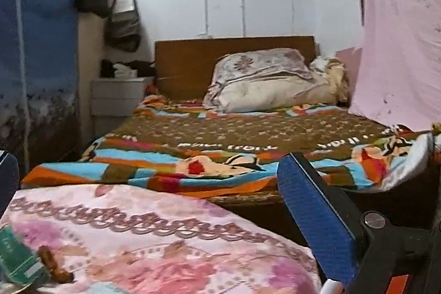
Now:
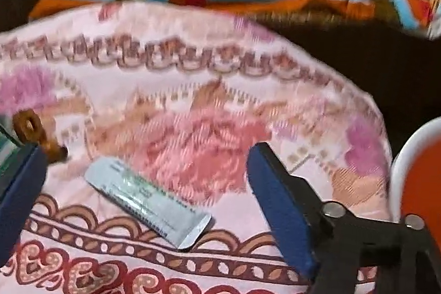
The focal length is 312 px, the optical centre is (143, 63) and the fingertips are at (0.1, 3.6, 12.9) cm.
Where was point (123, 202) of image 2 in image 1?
out of view
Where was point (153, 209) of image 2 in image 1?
out of view
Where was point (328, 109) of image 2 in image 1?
[259, 255]
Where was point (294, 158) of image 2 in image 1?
[230, 283]
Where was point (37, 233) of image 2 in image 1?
out of view
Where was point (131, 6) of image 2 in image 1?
[120, 189]
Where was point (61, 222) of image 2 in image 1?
out of view
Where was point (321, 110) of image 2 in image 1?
[253, 256]
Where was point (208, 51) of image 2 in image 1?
[176, 223]
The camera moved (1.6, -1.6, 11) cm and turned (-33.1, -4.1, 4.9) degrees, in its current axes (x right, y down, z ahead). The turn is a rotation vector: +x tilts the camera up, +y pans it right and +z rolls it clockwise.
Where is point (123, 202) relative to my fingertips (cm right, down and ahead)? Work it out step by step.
In image 1: out of view, so can't triangulate
Estimated depth: about 14.9 cm
Right of the camera: about -1.0 cm
Down from the camera: about 7.1 cm
From the fingertips = (right, down, depth) - fingertips = (-1.0, 7.1, 14.9) - (0.1, 3.6, 12.9) = (-1.1, 3.5, 2.0) cm
Between the fingers? no
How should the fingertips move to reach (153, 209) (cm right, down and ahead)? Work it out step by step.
In image 1: out of view, so can't triangulate
Estimated depth: about 14.1 cm
Right of the camera: about 0.5 cm
Down from the camera: about 7.2 cm
From the fingertips = (right, down, depth) - fingertips = (0.5, 7.2, 14.1) - (0.1, 3.6, 12.9) = (0.4, 3.6, 1.2) cm
Between the fingers? no
